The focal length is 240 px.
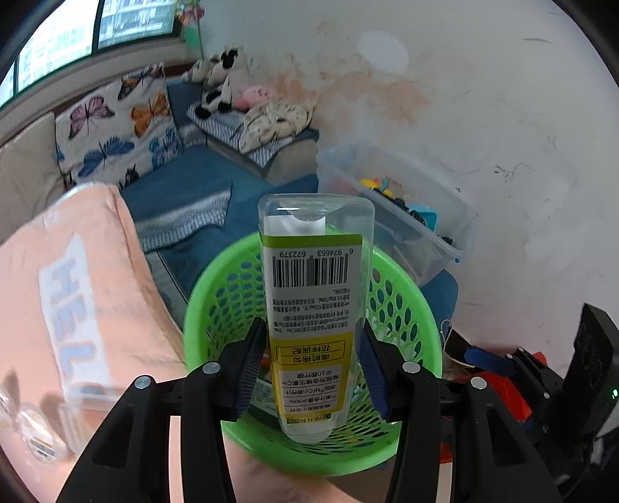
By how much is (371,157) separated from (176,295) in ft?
2.437

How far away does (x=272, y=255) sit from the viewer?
79 millimetres

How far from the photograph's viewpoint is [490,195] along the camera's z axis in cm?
56.3

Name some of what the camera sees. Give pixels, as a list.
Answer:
- pink cloth (58,294)
- green mesh basket (217,310)
- clear plastic bottle (313,310)

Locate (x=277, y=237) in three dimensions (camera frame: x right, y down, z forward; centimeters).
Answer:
(-1.0, -0.8, 7.7)

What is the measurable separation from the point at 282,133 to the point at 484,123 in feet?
2.183

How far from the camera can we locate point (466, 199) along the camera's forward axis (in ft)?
2.063

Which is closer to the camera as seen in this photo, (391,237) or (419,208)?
(391,237)

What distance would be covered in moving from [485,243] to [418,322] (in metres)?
0.620

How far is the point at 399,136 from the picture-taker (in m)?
0.673

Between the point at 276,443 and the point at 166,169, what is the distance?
1.074 meters

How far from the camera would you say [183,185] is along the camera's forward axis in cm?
79.8

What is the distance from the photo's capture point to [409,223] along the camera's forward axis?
467 mm

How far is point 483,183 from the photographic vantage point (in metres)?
0.560

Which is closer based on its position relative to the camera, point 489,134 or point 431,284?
point 489,134

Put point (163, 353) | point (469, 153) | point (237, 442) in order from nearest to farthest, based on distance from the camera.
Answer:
point (237, 442), point (163, 353), point (469, 153)

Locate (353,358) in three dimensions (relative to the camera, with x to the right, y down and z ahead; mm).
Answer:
(21, 43, 101)

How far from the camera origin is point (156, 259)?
0.569 m
